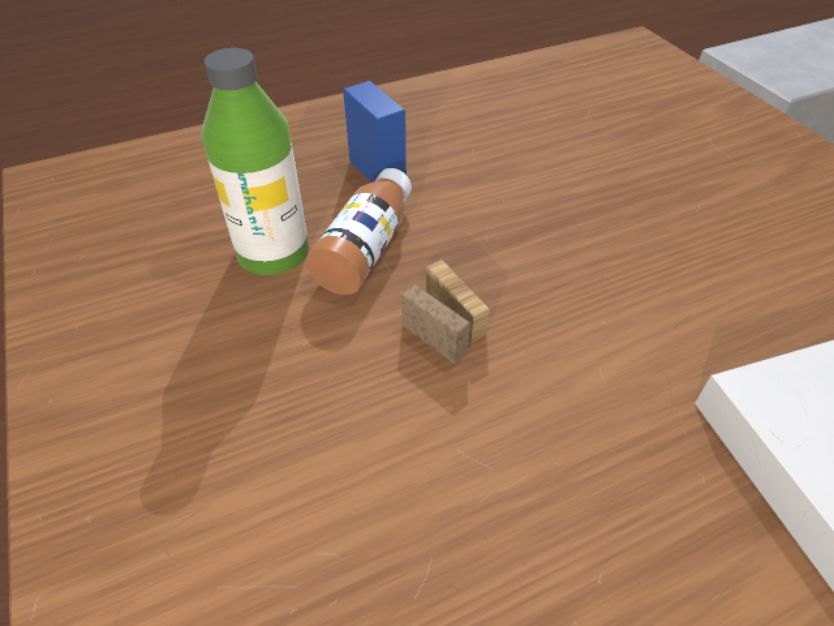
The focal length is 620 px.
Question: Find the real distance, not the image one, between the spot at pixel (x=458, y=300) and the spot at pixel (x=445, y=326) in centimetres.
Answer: about 2.9 cm

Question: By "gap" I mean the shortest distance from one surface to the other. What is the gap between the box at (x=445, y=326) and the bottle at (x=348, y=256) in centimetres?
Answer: about 3.9 cm

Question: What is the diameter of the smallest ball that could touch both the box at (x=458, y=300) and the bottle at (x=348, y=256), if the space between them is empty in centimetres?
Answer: about 4.1 cm

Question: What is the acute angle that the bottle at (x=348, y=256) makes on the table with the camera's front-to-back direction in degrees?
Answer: about 22 degrees

